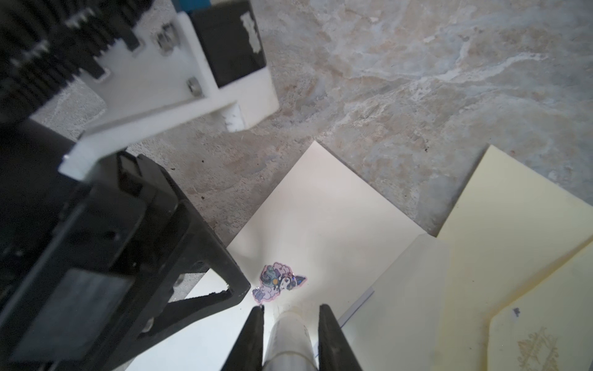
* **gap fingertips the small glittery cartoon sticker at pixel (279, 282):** 6 cm.
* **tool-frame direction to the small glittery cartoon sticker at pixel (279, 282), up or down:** Down.
